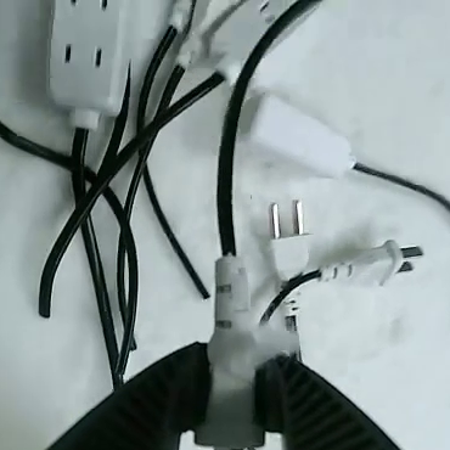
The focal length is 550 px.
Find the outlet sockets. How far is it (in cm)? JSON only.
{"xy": [94, 48], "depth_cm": 22.0}
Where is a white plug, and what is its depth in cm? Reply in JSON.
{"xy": [231, 365], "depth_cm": 13.2}
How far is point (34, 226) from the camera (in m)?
0.231
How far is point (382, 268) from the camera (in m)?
0.259
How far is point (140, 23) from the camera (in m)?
0.241
